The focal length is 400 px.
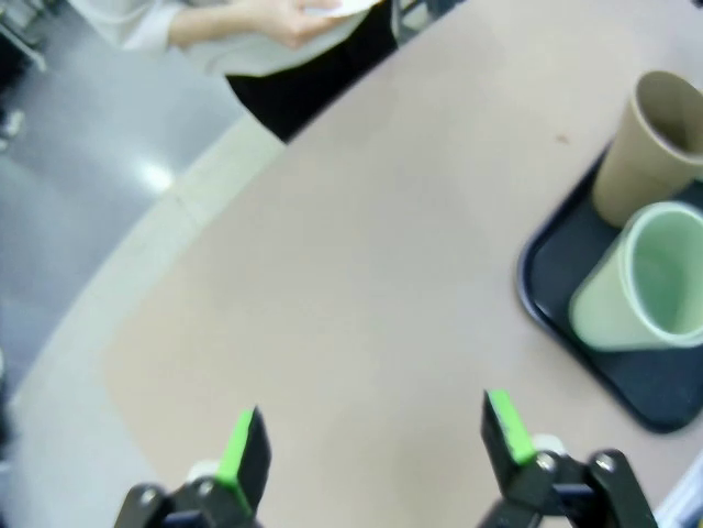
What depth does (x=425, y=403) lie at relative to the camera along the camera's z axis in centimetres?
35.6

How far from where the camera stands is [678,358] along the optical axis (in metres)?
0.294

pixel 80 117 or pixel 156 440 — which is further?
pixel 80 117

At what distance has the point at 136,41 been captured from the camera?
0.424 metres

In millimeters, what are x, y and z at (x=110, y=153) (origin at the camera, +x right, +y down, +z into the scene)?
(-1291, -635, 1847)

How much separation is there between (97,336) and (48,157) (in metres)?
1.370

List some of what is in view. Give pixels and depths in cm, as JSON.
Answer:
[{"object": "tray", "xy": [549, 297], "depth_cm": 34.8}, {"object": "mint cup", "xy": [648, 275], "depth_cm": 26.7}, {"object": "brown cup", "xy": [653, 142], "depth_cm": 20.9}]

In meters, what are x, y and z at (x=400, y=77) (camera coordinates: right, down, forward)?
(0.064, -0.240, 0.457)

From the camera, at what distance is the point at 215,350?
42.5 centimetres

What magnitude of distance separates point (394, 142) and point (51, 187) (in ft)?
7.980

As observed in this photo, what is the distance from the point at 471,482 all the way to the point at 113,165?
7.055 feet

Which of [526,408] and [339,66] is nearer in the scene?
[526,408]

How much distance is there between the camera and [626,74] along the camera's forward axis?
380 mm

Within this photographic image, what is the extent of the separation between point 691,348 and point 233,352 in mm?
487

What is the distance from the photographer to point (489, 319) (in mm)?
361

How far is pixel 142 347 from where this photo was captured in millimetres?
454

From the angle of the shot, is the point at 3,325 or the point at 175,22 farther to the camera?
the point at 3,325

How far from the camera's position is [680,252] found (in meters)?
0.216
